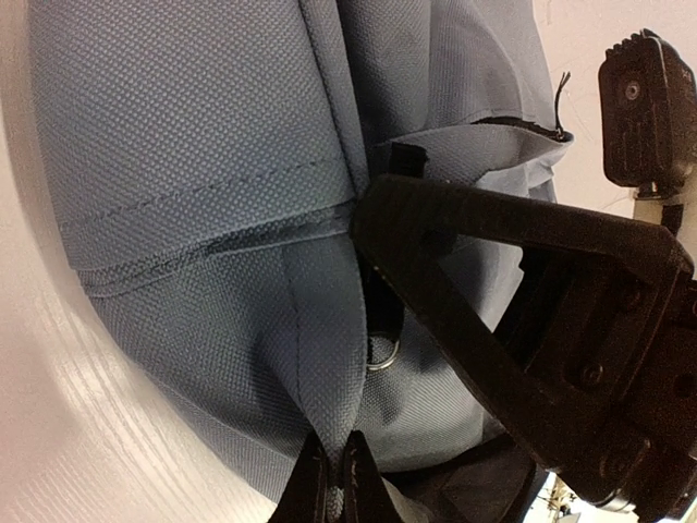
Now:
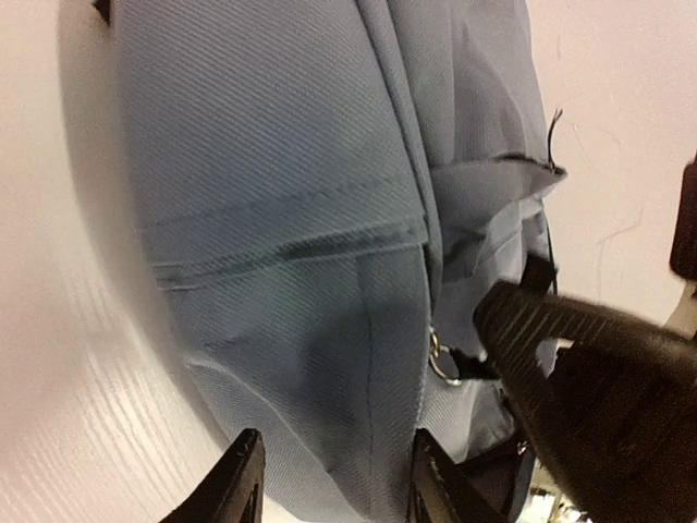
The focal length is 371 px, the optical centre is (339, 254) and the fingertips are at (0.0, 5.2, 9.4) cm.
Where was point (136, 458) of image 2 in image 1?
[130, 476]
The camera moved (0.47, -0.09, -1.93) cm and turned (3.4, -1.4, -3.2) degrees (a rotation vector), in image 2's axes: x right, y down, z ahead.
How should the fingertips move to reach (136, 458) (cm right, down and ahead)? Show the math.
In image 1: (130, 476)
Lens distortion: too large to triangulate
Depth by eye ≈ 11.8 cm
Right of the camera ≈ -8.1 cm
Down from the camera ≈ 8.1 cm
Offset = (right, down, depth) − fingertips = (-8.1, 8.1, 11.8) − (0.0, 5.2, 9.4) = (-8.1, 2.9, 2.4) cm
Is that point where the fingertips would close? no
